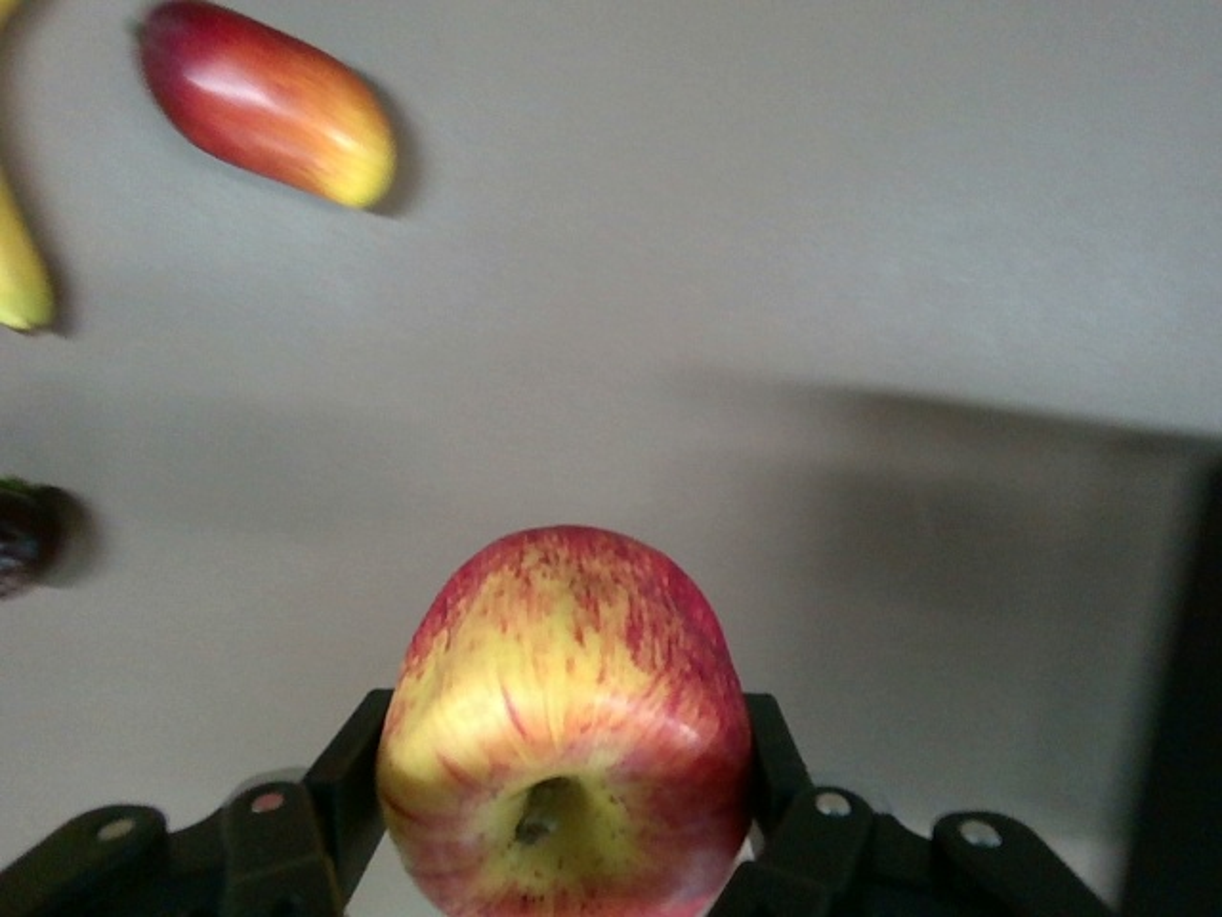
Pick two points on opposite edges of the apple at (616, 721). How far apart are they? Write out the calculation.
Physical span ≈ 6.2 cm
Endpoints: (386, 721), (747, 721)
Span in the image = 747 - 386 = 361 px
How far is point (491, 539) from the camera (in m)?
0.426
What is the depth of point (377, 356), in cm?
40.1
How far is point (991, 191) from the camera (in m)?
0.384
